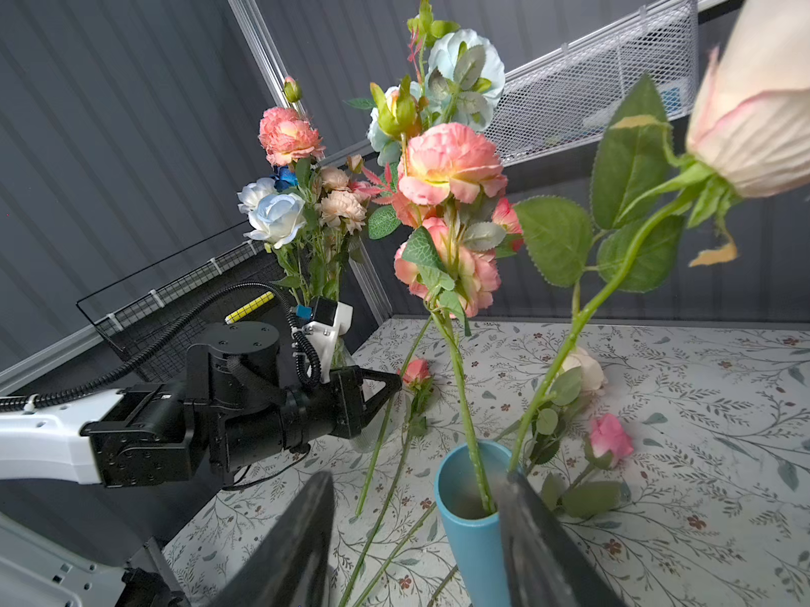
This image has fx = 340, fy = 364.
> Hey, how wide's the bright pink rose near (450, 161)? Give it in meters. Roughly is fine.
0.04 meters
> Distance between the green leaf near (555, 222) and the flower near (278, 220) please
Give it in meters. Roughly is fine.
0.37 meters
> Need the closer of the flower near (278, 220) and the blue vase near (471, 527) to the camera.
The blue vase
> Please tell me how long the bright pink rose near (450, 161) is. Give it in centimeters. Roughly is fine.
6 centimeters
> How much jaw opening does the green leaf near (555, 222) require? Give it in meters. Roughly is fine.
0.03 meters
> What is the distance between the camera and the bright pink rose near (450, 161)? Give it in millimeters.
205 millimeters
